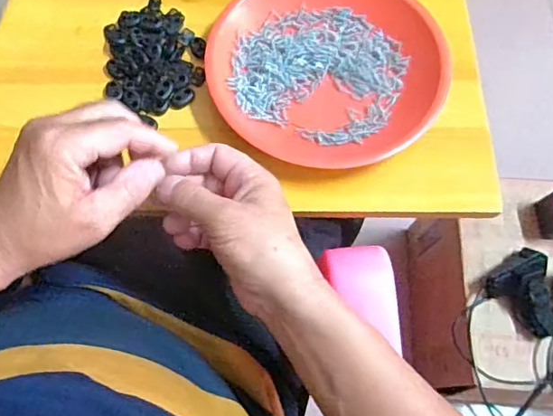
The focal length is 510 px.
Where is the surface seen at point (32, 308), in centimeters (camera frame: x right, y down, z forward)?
(-19.3, 8.0, 38.0)

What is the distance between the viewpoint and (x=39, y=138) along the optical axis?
0.28 meters

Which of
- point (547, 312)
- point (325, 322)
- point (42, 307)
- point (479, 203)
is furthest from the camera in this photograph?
point (547, 312)

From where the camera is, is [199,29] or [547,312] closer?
[199,29]

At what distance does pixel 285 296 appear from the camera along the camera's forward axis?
1.022 feet

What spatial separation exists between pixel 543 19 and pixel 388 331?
3.416ft

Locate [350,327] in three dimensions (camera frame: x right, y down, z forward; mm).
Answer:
(43, 73, 314)

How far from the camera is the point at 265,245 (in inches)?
12.27

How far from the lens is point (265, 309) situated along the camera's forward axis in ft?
1.08

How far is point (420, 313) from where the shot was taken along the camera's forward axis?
86.7 cm

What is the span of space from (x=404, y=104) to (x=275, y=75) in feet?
0.36

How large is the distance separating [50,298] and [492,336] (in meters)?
0.52

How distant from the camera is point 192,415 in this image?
1.022ft

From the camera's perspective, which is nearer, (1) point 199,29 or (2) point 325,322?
(2) point 325,322

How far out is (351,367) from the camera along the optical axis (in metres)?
0.32

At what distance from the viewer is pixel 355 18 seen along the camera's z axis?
468 mm

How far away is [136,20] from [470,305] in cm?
50.8

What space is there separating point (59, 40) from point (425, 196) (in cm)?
35.9

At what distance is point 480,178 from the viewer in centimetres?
42.8

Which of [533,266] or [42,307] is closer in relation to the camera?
[42,307]

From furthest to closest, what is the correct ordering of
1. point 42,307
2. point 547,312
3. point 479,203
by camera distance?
point 547,312, point 479,203, point 42,307

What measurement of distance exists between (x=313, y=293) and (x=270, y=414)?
13.7 cm

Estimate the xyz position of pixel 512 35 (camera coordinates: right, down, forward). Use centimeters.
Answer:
(53.3, -39.3, 123.0)
